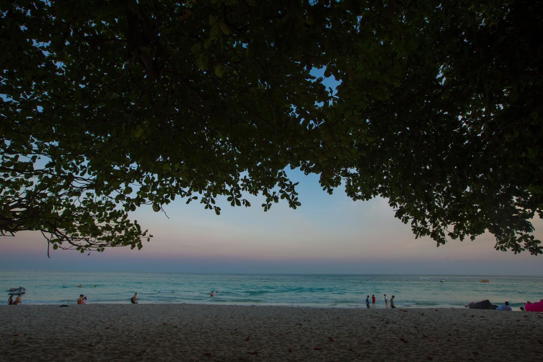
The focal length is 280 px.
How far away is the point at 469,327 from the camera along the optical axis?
9.62 meters

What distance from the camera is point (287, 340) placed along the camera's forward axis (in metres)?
7.67

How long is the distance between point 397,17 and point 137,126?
161 inches

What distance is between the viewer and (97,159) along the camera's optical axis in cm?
615

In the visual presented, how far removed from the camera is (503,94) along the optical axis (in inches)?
219

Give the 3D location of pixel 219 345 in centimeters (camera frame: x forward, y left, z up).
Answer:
(716, 133, -422)

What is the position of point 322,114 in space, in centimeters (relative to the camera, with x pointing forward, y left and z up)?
(357, -65, 85)

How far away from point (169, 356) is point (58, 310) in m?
13.1

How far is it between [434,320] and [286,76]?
11.7 metres

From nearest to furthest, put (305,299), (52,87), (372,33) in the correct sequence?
1. (372,33)
2. (52,87)
3. (305,299)

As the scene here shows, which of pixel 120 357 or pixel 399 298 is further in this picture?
pixel 399 298

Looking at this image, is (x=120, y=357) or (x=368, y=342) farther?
(x=368, y=342)

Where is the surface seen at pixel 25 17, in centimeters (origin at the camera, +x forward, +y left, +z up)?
(446, 393, 261)

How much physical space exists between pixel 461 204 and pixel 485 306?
18.4 metres

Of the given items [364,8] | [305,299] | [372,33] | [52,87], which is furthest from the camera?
[305,299]

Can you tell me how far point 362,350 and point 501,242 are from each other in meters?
4.75

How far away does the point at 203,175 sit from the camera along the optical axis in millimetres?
6223

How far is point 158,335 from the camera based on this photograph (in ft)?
27.6

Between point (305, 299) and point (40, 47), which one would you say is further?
point (305, 299)

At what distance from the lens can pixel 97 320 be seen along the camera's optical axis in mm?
11617

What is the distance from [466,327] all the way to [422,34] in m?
9.69

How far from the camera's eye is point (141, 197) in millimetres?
7117

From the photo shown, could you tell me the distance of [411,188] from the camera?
273 inches
